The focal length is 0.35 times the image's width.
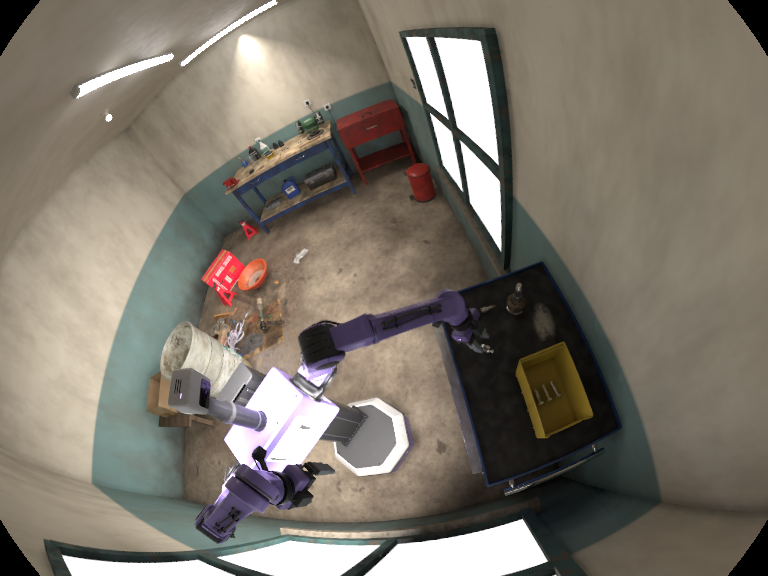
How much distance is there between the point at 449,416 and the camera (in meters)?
1.593

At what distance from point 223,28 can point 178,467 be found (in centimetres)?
452.5

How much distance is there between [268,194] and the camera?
367.1cm

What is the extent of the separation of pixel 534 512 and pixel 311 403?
3.337 feet

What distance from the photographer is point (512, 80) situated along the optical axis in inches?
22.44

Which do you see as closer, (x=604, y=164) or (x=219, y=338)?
(x=604, y=164)

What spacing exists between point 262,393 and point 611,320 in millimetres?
1055

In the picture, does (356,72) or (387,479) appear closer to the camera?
(387,479)

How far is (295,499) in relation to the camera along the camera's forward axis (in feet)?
1.238

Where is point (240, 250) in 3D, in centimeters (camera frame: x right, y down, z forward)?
(-213.8, -55.9, 361.5)

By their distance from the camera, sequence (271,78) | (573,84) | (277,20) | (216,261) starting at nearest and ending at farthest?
1. (573,84)
2. (277,20)
3. (271,78)
4. (216,261)

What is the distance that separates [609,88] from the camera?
0.889 feet

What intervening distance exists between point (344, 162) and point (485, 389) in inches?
136.51

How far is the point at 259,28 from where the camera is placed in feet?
5.907

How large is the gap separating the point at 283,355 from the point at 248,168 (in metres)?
2.459

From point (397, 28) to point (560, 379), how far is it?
222.3 centimetres

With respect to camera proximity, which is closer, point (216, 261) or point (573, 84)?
point (573, 84)

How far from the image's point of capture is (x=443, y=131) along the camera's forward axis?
1569 mm

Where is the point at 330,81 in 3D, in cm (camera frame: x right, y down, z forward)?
(-64.7, -249.8, 256.1)

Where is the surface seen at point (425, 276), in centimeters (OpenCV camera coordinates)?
(35.1, -9.7, 226.8)

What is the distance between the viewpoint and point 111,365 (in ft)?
5.236

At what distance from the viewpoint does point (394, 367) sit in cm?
191.6

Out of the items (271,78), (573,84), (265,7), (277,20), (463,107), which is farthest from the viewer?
(271,78)
